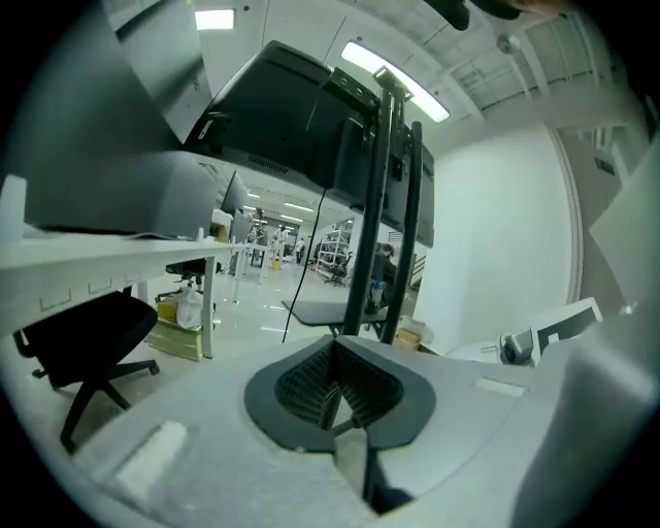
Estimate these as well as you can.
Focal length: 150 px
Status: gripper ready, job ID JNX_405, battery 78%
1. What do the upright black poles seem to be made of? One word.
Metal
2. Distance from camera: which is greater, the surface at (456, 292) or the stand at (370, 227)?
the surface at (456, 292)
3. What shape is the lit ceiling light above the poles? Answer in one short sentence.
It is a long, narrow rectangle.
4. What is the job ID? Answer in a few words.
JNX_405
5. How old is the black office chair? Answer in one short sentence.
I can't tell the chair's age from the photo.
